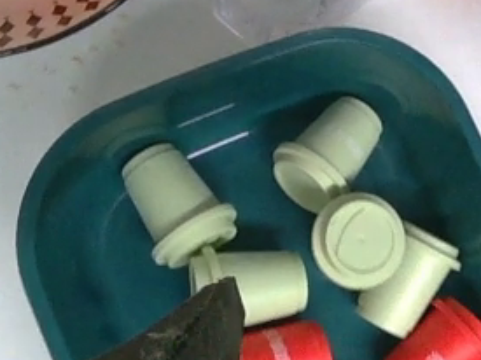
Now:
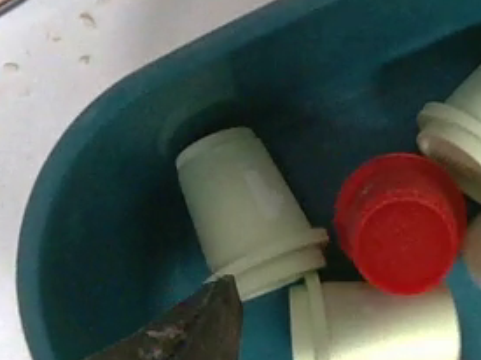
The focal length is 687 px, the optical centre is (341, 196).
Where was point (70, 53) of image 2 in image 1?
[62, 83]
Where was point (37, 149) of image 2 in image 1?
[26, 148]
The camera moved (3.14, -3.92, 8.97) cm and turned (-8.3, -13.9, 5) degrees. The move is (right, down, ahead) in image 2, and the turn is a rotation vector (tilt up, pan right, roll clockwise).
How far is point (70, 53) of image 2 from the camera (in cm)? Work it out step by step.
Match in image 1: (62, 83)
Lens distortion: small
With the camera's turn undone = (62, 83) rotated by (8.3, 13.9, -5) degrees = (224, 6)
Disparity in x = 224 - 70 = 154 px
Pixels from centre = 224 - 341 = -117 px
Depth = (focal length * move right - pixels from centre * move ahead) / disparity = (687 * 3.14 - (-117) * 8.97) / 154 = (2157.18 - (-1049.49)) / 154 = 3206.67 / 154 = 20.8 cm
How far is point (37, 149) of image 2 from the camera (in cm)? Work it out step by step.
Match in image 1: (26, 148)
Lens distortion: small
With the camera's turn undone = (26, 148) rotated by (8.3, 13.9, -5) degrees = (200, 73)
Disparity in x = 200 - 37 = 163 px
Pixels from centre = 200 - 341 = -141 px
Depth = (focal length * move right - pixels from centre * move ahead) / disparity = (687 * 3.14 - (-141) * 8.97) / 163 = (2157.18 - (-1264.77)) / 163 = 3421.95 / 163 = 21.0 cm
